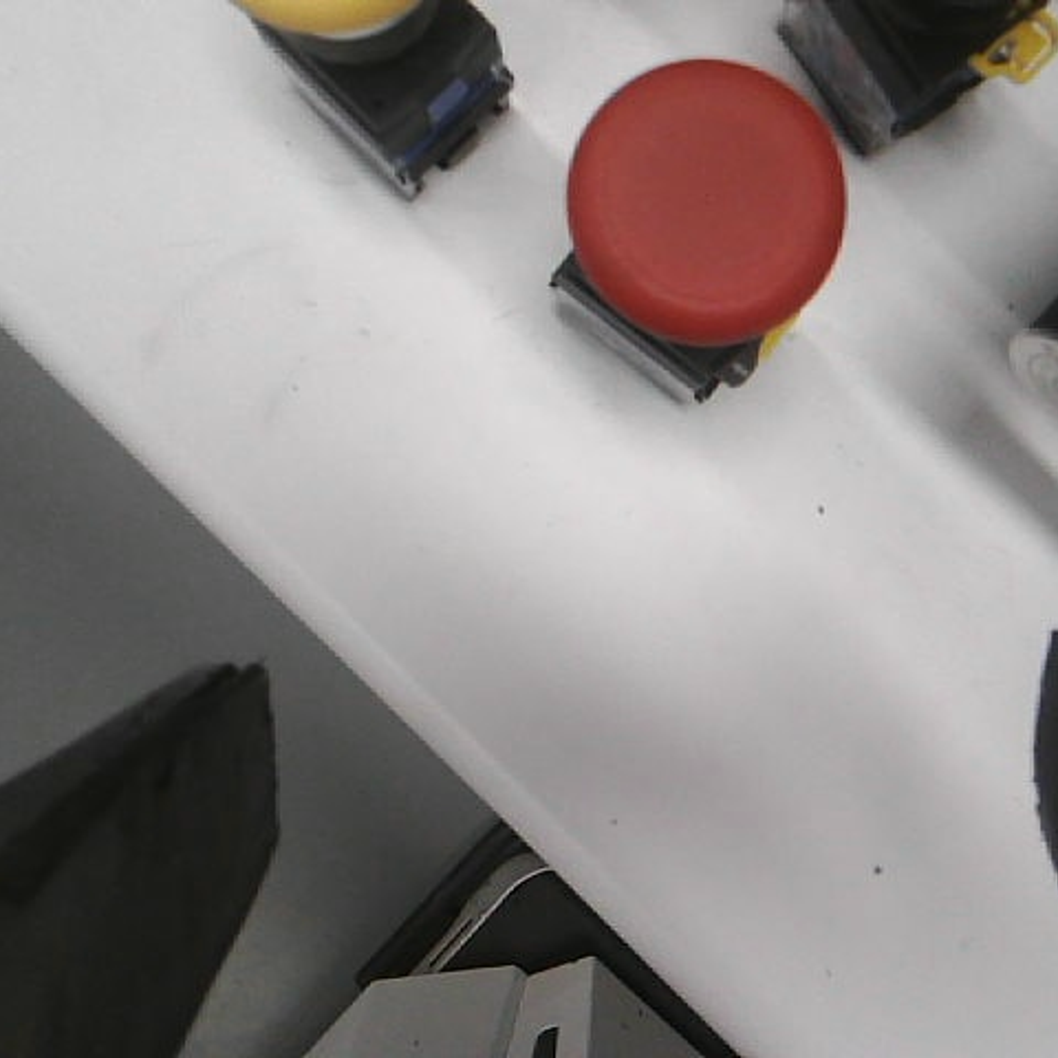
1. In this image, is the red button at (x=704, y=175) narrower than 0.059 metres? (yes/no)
yes
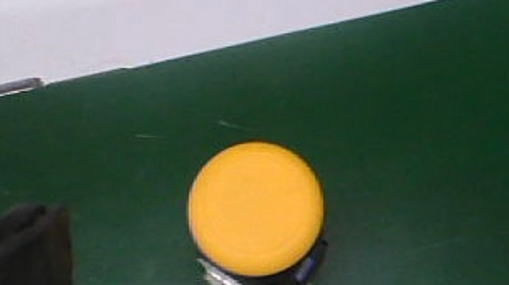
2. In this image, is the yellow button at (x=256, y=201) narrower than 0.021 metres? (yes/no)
no
